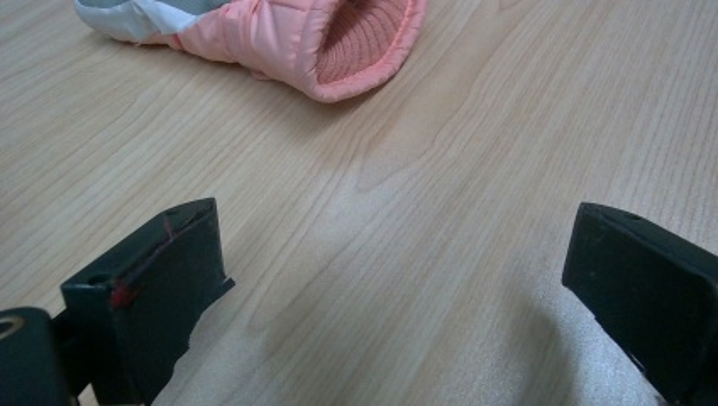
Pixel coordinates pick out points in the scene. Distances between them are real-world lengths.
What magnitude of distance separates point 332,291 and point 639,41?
17.0cm

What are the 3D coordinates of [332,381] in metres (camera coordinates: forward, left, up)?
(0.101, 0.007, -0.049)

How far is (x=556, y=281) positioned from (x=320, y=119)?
10.8 cm

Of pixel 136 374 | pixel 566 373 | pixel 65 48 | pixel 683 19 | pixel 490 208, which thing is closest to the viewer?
pixel 136 374

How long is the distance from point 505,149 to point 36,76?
25.4 cm

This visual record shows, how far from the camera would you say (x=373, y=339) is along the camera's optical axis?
10.5 centimetres

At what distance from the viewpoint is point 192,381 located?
0.105 meters

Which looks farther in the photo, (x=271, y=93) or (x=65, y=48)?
(x=65, y=48)

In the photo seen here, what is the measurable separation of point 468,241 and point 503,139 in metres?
0.046

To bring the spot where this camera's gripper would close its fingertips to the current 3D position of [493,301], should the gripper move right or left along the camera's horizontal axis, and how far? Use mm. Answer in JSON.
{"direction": "right", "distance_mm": 30}

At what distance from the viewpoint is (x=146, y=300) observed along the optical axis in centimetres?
6.5

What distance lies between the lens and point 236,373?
105mm

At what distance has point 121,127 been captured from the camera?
0.566 ft

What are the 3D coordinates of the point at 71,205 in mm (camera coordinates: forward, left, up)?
(149, 117, -1)

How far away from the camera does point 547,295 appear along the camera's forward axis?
106mm

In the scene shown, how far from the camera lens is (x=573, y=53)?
0.529ft

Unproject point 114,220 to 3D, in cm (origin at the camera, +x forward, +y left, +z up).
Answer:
(14.2, 9.5, -0.7)

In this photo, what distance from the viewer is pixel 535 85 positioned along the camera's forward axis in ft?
0.503

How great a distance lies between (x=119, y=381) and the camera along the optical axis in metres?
0.061

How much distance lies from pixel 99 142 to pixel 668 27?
263 millimetres

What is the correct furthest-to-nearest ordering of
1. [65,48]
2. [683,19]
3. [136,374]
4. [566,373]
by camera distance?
[65,48], [683,19], [566,373], [136,374]

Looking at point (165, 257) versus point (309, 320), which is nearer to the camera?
point (165, 257)

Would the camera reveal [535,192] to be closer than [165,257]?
No

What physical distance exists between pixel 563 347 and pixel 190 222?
100 mm

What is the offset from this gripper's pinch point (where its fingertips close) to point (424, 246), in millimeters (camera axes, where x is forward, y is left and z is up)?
(6, -11, -6)

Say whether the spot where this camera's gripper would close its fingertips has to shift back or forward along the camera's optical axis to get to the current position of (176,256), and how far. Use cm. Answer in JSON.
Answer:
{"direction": "back", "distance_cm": 3.9}

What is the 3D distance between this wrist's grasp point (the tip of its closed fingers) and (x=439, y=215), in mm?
21
